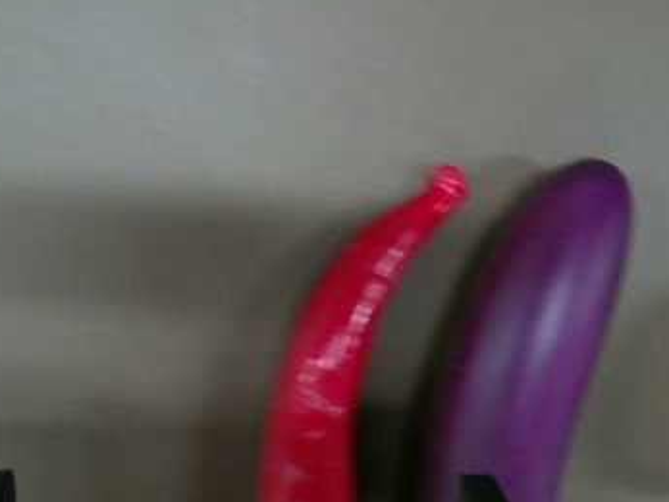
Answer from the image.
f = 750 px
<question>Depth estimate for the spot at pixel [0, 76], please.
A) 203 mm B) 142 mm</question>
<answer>A) 203 mm</answer>
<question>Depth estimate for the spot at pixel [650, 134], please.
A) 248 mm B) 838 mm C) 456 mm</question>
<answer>A) 248 mm</answer>
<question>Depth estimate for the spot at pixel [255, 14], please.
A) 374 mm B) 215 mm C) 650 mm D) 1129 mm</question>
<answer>B) 215 mm</answer>
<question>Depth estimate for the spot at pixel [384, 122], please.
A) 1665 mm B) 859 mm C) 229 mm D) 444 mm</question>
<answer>C) 229 mm</answer>
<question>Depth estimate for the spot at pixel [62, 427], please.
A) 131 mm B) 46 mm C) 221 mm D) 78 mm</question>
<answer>C) 221 mm</answer>
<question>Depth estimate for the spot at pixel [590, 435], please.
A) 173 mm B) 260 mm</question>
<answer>B) 260 mm</answer>
